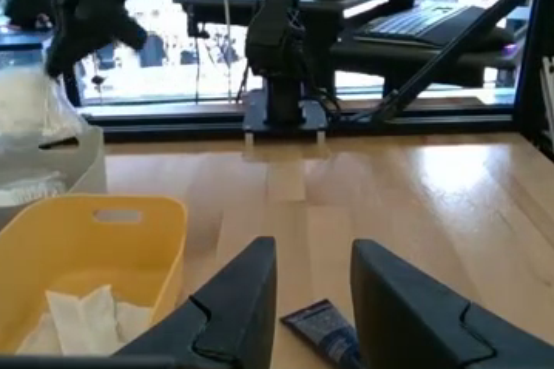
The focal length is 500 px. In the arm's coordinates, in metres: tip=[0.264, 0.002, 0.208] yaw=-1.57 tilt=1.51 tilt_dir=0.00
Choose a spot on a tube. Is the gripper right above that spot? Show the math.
Tube: at (324, 337)
Where the gripper would land: below the image
Error right in the image ≈ 0.029 m
Error up in the image ≈ 0.201 m
Image right, in the arm's axes = (cos(yaw), sin(yaw)) = (cos(-1.57), sin(-1.57)) = (0.001, -1.000)
Image up, in the arm's axes = (-sin(yaw), cos(yaw)) = (1.000, 0.001)
Move = error right · image right + error up · image up = 0.029 · (0.001, -1.000) + 0.201 · (1.000, 0.001) = (0.201, -0.029) m
Target = tip + move = (0.264, 0.002) + (0.201, -0.029) = (0.465, -0.027) m
Distance to move = √(0.201² + (-0.029)²) = 0.203 m
Lined up (within 0.02 m)? 0.203 ≥ 0.02, so no
